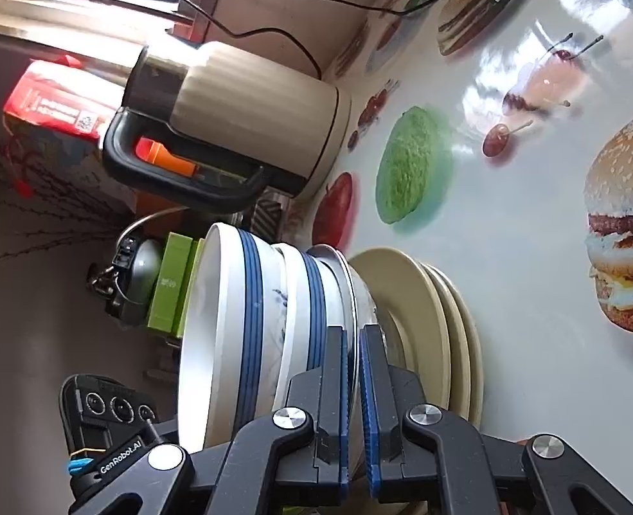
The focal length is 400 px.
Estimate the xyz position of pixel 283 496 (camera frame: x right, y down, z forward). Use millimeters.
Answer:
(-8, 49, 71)

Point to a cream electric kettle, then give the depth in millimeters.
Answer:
[240,126], 377 millimeters

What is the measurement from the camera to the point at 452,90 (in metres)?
0.23

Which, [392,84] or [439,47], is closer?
[439,47]

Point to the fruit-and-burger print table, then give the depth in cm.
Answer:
(567, 197), 13.4 cm

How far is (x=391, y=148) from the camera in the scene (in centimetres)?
29.0

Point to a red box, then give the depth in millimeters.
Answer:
(53, 101), 538 millimeters

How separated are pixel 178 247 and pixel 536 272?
52.0 cm

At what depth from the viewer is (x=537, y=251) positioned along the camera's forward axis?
0.14 metres

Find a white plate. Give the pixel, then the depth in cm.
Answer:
(352,300), 14.5 cm

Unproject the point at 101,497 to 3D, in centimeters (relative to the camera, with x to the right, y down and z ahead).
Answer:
(-4.1, 4.6, 5.7)

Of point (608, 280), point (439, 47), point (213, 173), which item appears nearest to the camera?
point (608, 280)

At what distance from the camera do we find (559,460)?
2.35 inches

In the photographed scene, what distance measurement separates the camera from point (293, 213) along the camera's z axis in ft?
1.62

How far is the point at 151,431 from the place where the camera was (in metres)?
0.20

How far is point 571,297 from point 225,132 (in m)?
0.34

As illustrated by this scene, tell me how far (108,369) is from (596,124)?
48.58 inches

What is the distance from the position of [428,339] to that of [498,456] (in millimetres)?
83

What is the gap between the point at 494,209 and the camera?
0.17 m

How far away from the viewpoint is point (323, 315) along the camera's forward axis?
138 millimetres

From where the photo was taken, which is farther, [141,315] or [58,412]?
[58,412]
